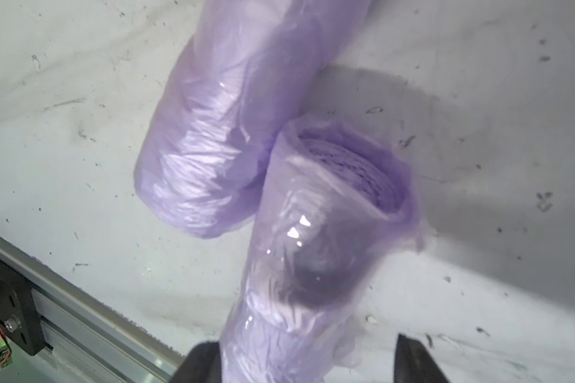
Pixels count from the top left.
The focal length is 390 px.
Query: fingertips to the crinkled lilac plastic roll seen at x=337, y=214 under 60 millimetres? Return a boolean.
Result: true
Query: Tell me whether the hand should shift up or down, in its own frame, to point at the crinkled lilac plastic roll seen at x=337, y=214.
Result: up
